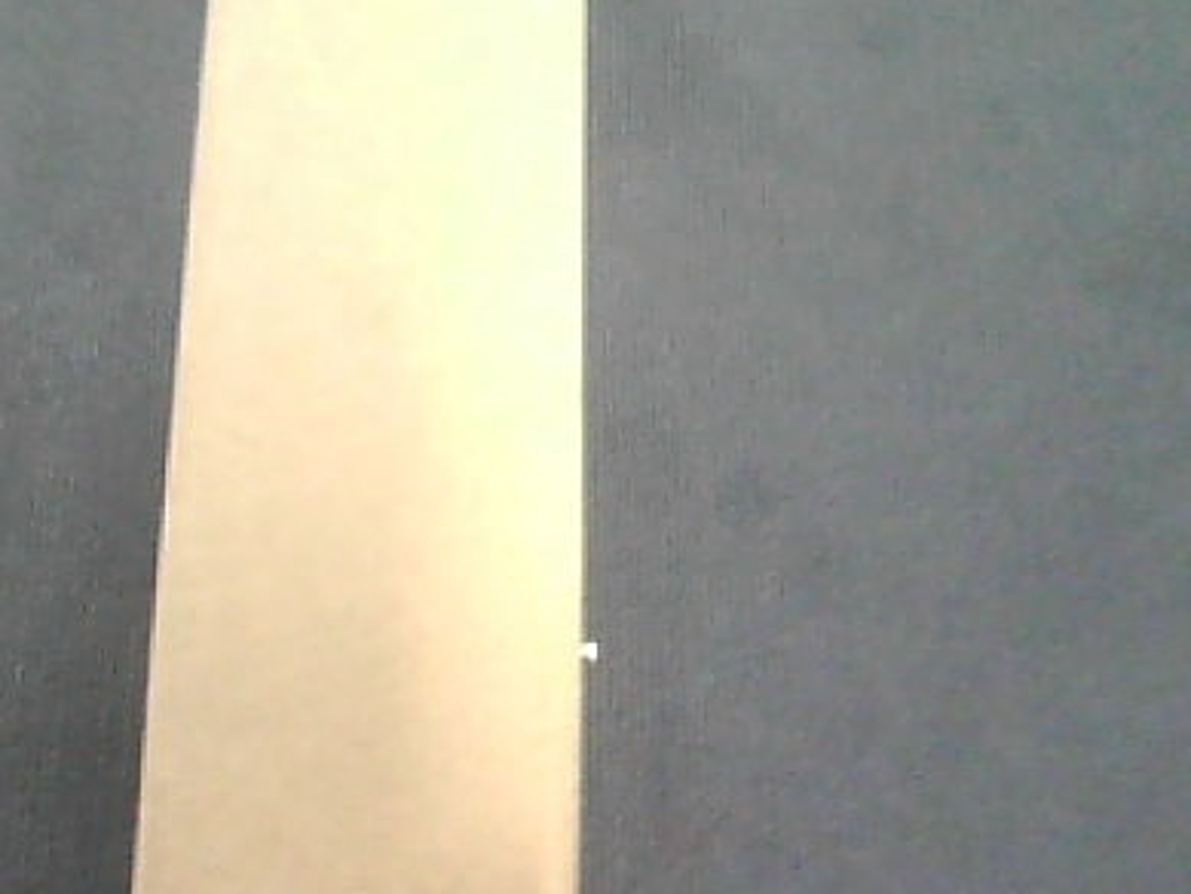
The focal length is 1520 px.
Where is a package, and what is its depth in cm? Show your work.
Location: (371, 540)
Endpoints: (156, 590), (583, 630)
Apparent size = √((583 - 156)² + (630 - 590)²) = 429 px
Actual size ≈ 5.1 cm
Depth = focal length × actual size / apparent size = 1520 × 5.1 / 429 = 18.1 cm
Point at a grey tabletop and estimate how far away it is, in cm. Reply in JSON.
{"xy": [1042, 601], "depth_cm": 36.5}
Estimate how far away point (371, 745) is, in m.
0.18
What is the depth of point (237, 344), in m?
0.19
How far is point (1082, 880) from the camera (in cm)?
34.6
